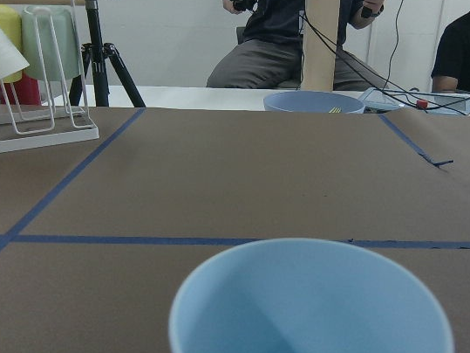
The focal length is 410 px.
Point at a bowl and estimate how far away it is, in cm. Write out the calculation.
Pixel: (292, 101)
Opposite edges: (263, 99), (363, 103)
Apparent size = sqrt((363 - 263)^2 + (103 - 99)^2) = 100 px
Actual size ≈ 19.7 cm
Depth = focal length * actual size / apparent size = 410 * 19.7 / 100 = 80.8 cm
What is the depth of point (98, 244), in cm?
30.9
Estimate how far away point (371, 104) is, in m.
1.076
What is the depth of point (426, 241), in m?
0.327
